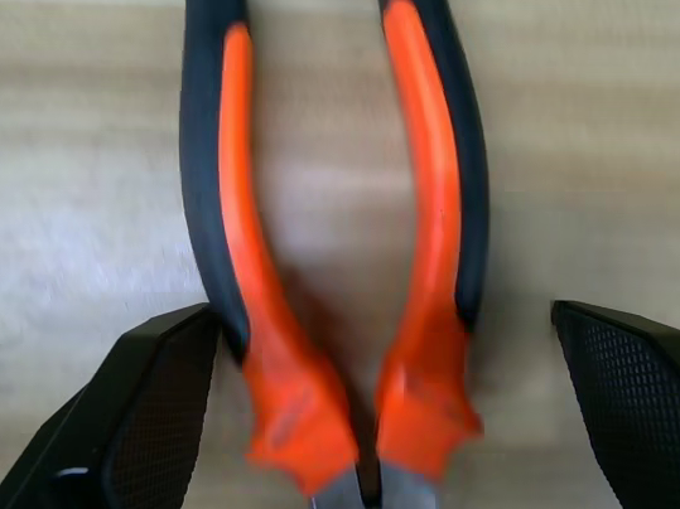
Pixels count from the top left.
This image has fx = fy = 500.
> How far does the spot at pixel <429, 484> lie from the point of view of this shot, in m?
About 0.08 meters.
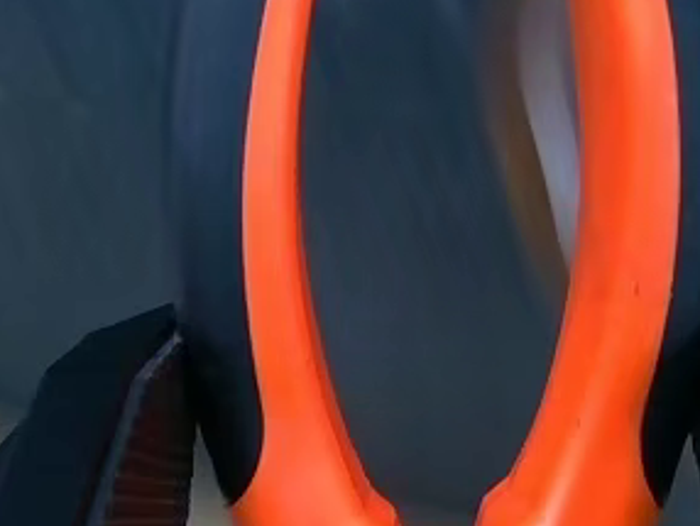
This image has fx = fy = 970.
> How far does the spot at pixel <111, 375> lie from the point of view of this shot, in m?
About 0.08 meters.
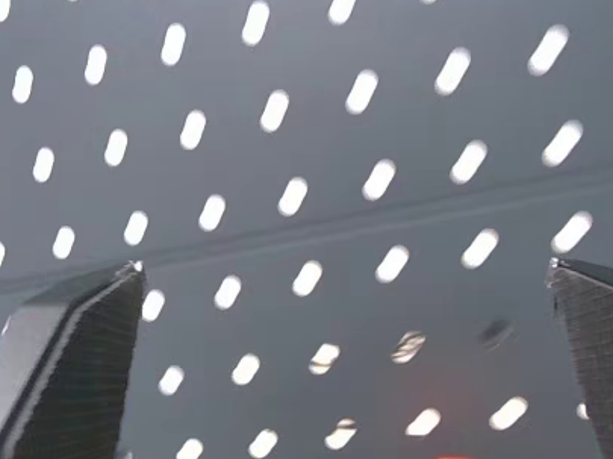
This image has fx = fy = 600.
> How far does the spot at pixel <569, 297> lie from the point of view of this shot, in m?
About 0.10 meters.
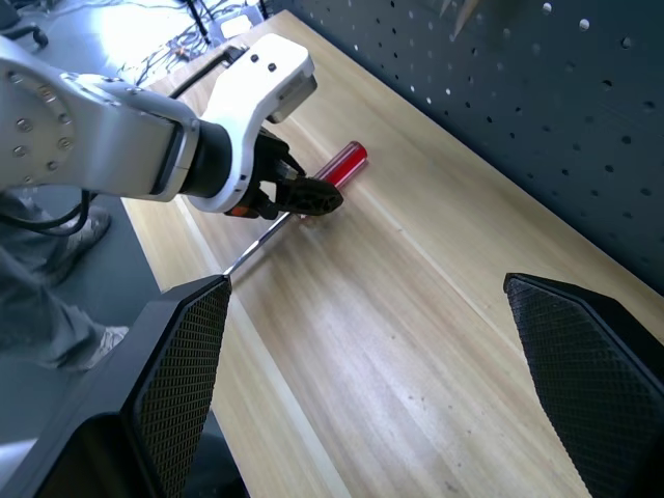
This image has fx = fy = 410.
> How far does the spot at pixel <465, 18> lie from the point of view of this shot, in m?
About 0.26 meters.
